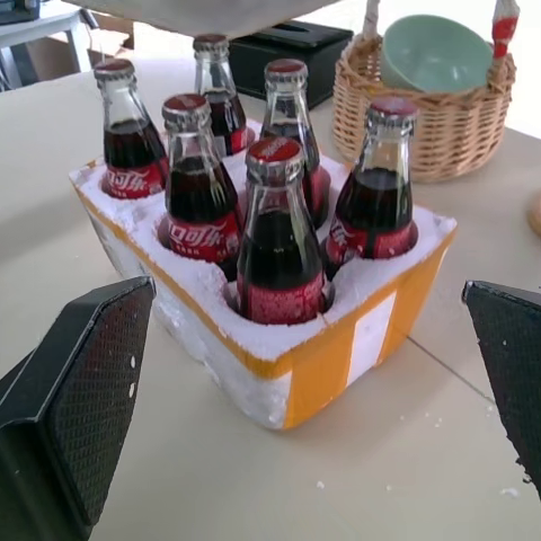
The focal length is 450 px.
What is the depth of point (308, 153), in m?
0.315
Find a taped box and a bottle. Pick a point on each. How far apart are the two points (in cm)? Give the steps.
Taped box: pixel (281, 372), depth ≈ 22.7 cm
Bottle: pixel (281, 278), depth ≈ 23.0 cm
Offset in the image plane ≈ 4.8 cm
Depth offset = 23.0 − 22.7 = 0.3 cm
Straight-line distance = √(offset in the image plane² + depth offset²) = √(4.8² + 0.3²) = 4.8 cm
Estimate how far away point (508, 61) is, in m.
0.478
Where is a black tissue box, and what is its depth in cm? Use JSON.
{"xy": [313, 44], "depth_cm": 61.8}
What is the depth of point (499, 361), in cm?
8.8
